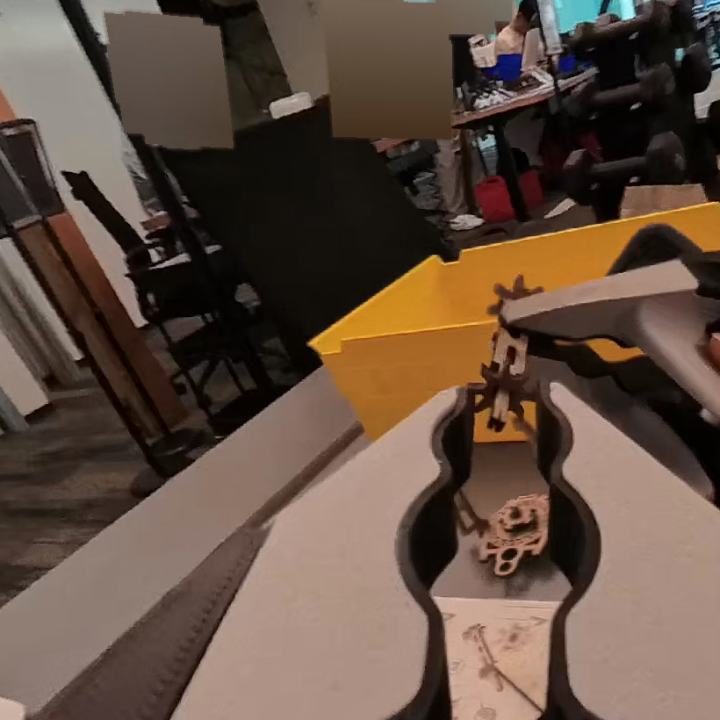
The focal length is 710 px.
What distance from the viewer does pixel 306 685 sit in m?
0.07

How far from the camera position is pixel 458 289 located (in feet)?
2.36

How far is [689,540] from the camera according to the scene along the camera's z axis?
0.271 feet

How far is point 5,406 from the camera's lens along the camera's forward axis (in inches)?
168.09

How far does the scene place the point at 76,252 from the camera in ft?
10.19

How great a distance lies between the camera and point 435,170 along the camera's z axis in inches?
196.76

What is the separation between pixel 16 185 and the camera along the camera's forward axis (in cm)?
265.6
